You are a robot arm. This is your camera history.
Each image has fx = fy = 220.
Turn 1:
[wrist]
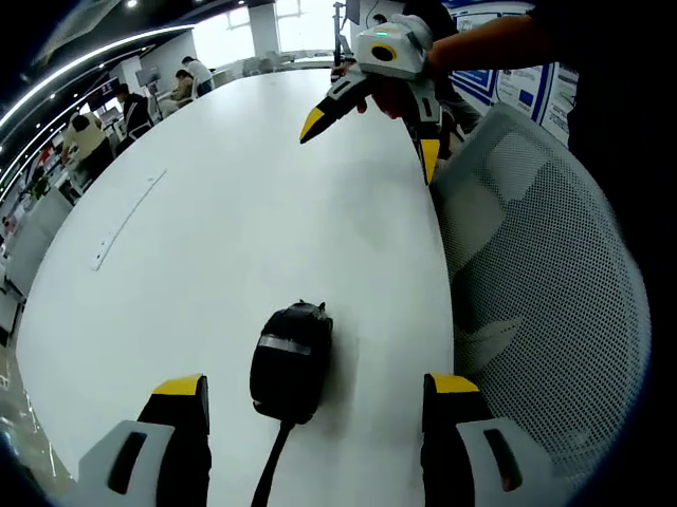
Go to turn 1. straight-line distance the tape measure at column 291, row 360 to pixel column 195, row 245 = 0.240 m.
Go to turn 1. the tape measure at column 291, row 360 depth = 0.122 m.
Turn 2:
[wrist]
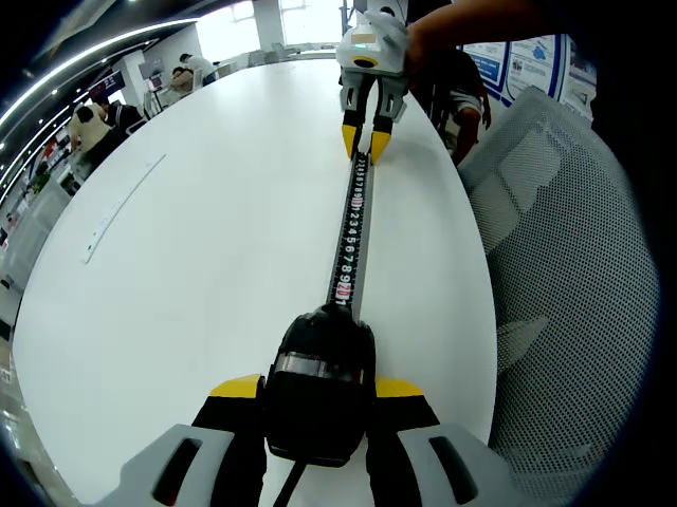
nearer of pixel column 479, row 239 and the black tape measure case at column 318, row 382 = The black tape measure case at column 318, row 382.
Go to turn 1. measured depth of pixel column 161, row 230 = 0.300 m.
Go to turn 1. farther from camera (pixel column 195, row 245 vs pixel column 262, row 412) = Pixel column 195, row 245.
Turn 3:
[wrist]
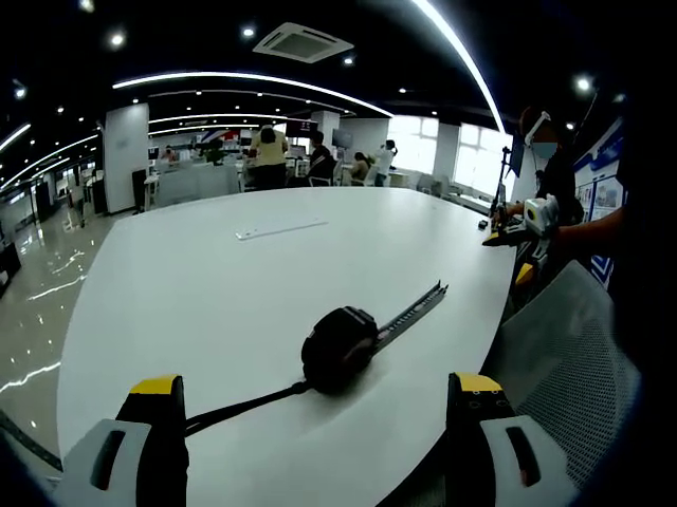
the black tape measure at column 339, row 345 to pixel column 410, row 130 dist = 7.045 m.
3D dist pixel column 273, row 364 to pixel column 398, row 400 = 0.151 m.
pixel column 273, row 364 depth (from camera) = 0.244 m.
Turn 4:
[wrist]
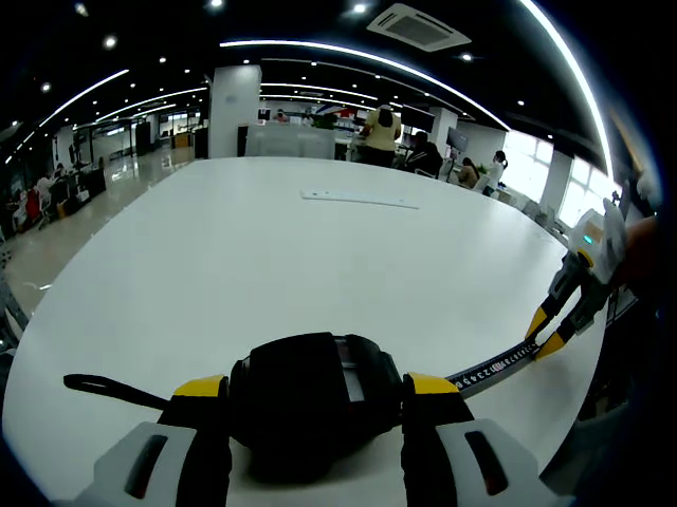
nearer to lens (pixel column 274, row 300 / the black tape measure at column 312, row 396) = The black tape measure at column 312, row 396.
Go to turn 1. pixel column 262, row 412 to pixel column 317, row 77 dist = 1.236 m.
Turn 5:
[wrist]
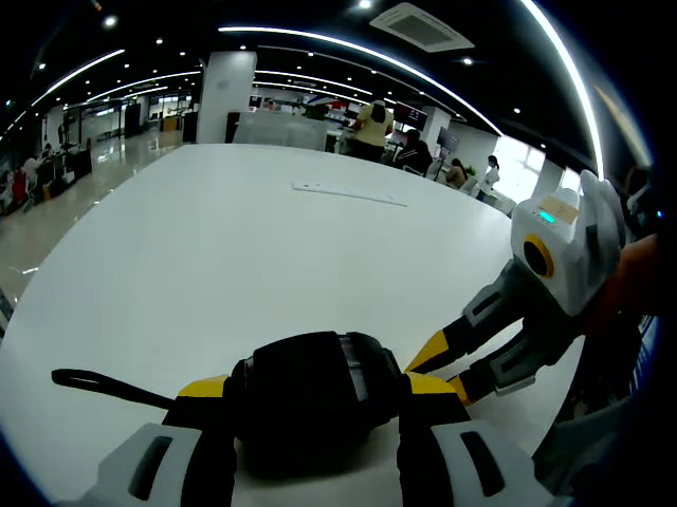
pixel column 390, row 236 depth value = 0.354 m.
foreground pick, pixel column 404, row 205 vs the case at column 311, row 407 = The case at column 311, row 407.
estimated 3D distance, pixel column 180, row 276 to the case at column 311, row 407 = 0.195 m.
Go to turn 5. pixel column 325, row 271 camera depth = 0.248 m.
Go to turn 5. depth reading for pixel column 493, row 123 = 3.900 m.
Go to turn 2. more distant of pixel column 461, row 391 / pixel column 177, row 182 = Pixel column 177, row 182.
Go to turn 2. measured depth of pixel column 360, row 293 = 0.181 m.
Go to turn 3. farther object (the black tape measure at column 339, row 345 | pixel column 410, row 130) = Pixel column 410, row 130.
